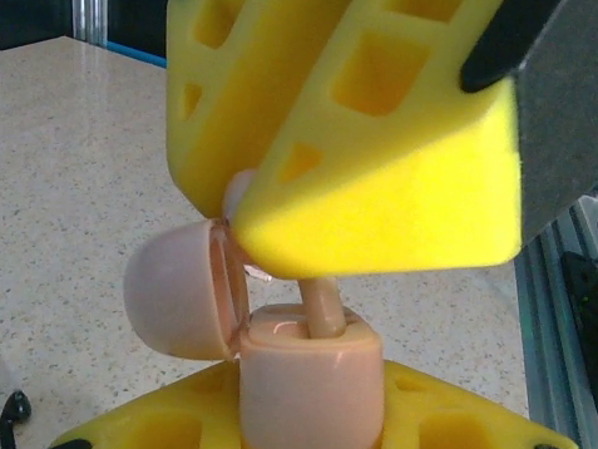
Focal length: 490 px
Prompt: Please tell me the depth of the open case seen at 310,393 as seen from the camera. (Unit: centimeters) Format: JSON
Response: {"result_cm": 6}

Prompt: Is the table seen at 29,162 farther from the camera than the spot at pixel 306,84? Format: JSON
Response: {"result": true}

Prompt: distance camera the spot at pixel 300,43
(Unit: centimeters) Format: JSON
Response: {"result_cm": 8}

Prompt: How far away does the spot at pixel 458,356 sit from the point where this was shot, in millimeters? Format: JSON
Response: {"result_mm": 366}

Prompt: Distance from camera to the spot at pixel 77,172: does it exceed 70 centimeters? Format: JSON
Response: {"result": false}

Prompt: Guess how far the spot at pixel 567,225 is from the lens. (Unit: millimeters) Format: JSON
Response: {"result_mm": 580}

